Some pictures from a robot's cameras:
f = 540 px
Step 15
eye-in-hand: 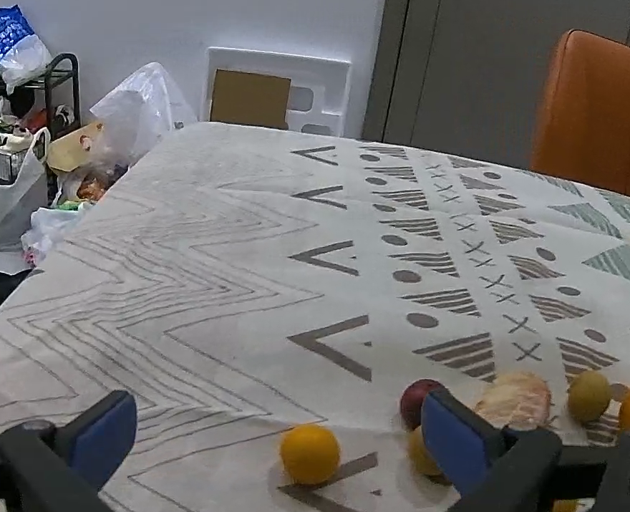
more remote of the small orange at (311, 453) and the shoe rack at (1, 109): the shoe rack
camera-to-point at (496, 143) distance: 1.72 metres
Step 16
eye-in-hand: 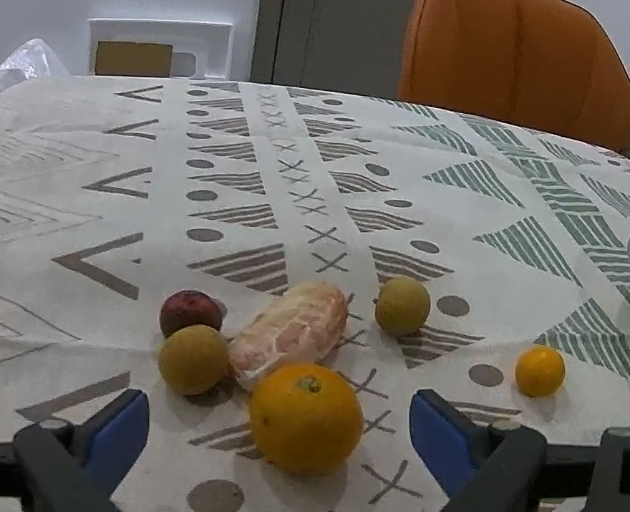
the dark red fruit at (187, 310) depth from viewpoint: 0.21 metres
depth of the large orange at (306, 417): 0.16 metres
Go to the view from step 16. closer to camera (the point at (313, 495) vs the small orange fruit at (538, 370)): the point at (313, 495)
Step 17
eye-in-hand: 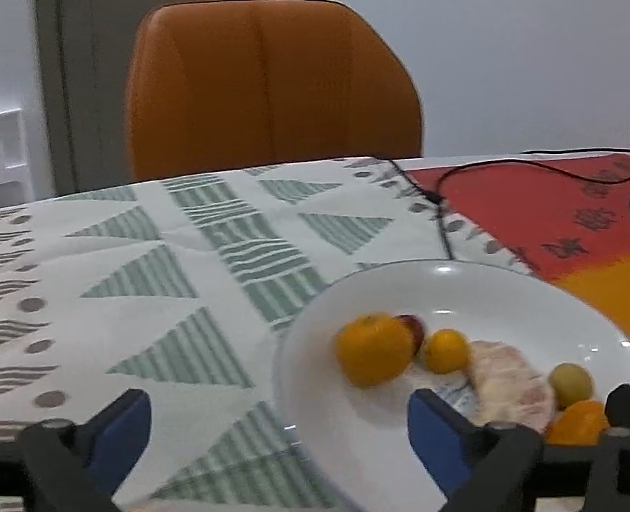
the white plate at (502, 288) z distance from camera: 0.32 metres
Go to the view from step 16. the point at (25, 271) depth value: 0.23 metres
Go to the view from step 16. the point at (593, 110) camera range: 0.80 metres
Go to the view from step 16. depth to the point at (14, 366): 0.18 metres
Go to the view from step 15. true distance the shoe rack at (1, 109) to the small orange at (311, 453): 1.78 metres
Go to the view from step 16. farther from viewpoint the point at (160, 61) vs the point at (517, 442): the point at (160, 61)
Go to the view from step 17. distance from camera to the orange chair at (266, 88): 0.79 metres
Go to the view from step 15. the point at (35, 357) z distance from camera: 0.23 metres
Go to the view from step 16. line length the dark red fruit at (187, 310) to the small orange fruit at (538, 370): 0.15 metres
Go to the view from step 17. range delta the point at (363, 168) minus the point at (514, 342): 0.25 metres
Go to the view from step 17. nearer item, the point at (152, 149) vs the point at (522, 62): the point at (152, 149)
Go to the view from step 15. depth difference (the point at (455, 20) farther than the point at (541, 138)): 0.84 metres
